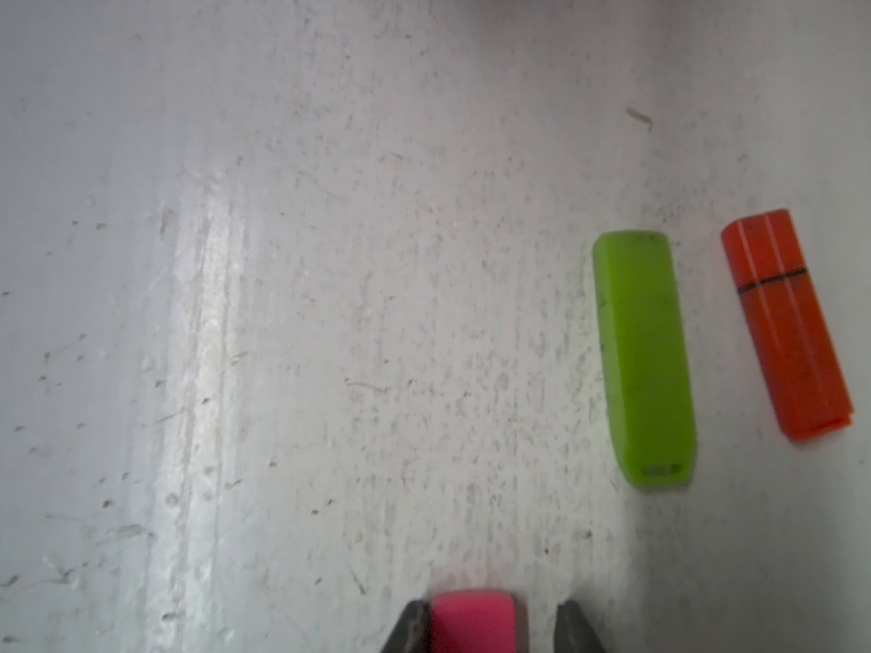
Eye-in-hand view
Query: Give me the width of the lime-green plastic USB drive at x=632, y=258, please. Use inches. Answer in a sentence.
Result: From the image, the width of the lime-green plastic USB drive at x=632, y=258 is estimated at 0.8 in.
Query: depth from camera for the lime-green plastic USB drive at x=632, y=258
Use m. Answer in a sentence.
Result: The distance between the lens and the lime-green plastic USB drive at x=632, y=258 is 0.106 m.
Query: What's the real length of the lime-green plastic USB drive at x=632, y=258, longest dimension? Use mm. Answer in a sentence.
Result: Measured along its longest side, the lime-green plastic USB drive at x=632, y=258 is about 58 mm.
